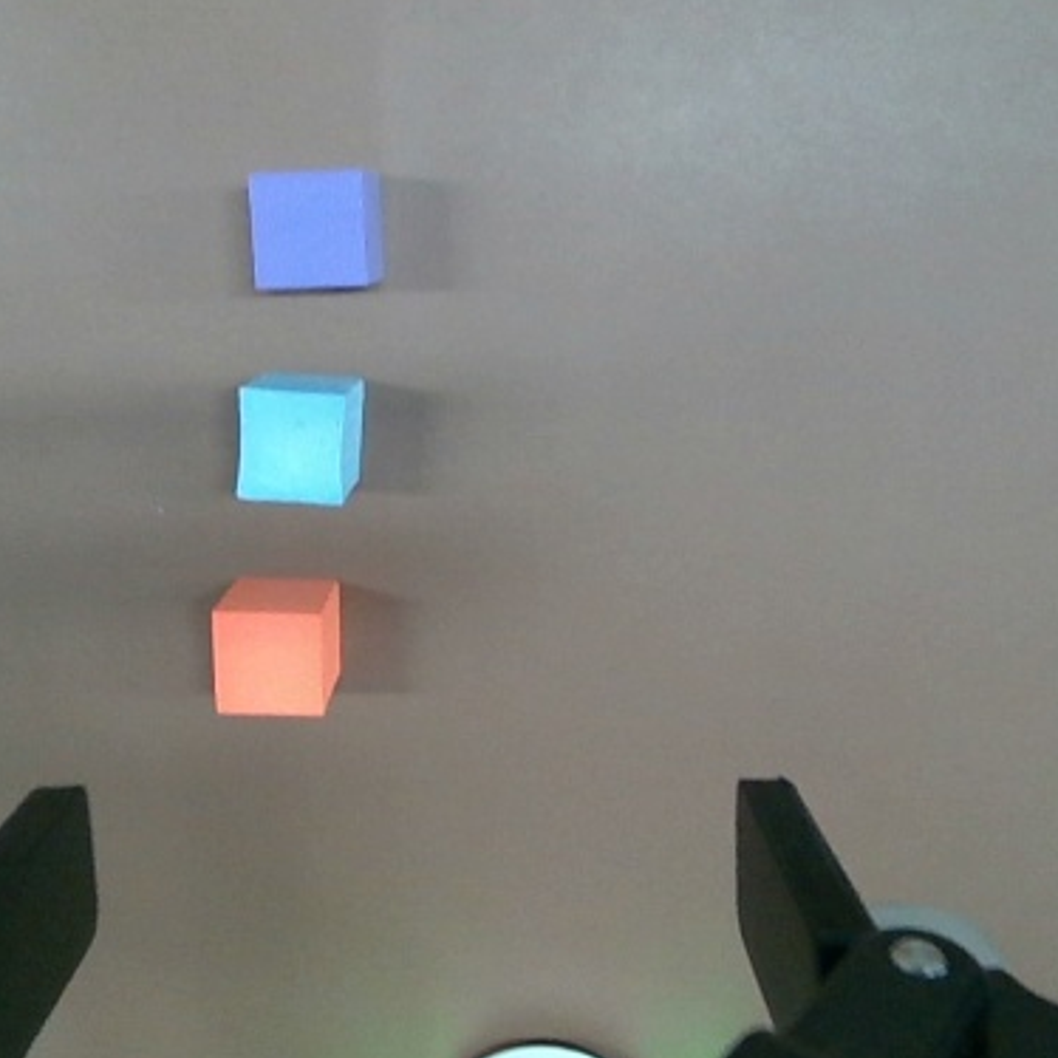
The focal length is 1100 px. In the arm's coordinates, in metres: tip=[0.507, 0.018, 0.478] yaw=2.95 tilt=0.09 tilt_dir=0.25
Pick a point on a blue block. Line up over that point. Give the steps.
Blue block: pixel (315, 222)
Where the gripper would land: (525, 379)
Offset right in the image: about -0.107 m
Offset up in the image: about 0.091 m
Image right, in the arm's axes = (cos(yaw), sin(yaw)) = (cos(2.95), sin(2.95)) = (-0.982, 0.190)
Image up, in the arm's axes = (-sin(yaw), cos(yaw)) = (-0.190, -0.982)
Move = offset right * image right + offset up * image up = -0.107 * (-0.982, 0.190) + 0.091 * (-0.190, -0.982) = (0.088, -0.110) m
New position = tip + move = (0.507, 0.018) + (0.088, -0.110) = (0.595, -0.092) m
Distance to move = sqrt(0.088^2 + (-0.110)^2) = 0.141 m
Lined up to begin with (within 0.02 m)? 0.141 >= 0.02, so no
